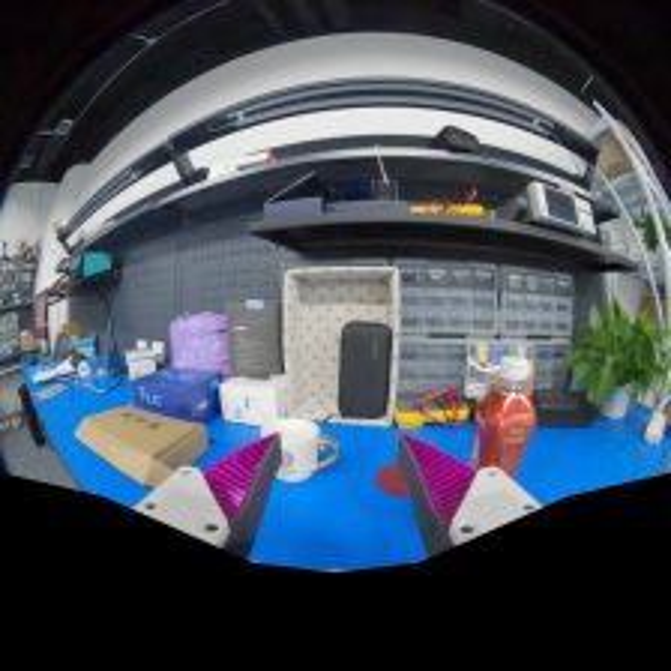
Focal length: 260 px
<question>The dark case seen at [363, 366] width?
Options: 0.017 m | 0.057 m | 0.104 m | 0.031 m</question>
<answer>0.104 m</answer>
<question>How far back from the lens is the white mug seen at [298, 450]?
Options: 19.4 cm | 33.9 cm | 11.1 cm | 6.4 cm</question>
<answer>33.9 cm</answer>
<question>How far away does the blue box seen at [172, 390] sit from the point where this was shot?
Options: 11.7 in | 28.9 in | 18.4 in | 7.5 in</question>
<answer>18.4 in</answer>
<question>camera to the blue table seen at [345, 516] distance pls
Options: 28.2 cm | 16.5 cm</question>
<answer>28.2 cm</answer>
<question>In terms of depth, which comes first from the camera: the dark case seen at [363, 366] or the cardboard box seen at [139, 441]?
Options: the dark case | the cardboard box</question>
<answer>the cardboard box</answer>
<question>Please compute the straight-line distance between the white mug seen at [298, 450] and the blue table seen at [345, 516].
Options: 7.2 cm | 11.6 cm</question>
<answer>11.6 cm</answer>
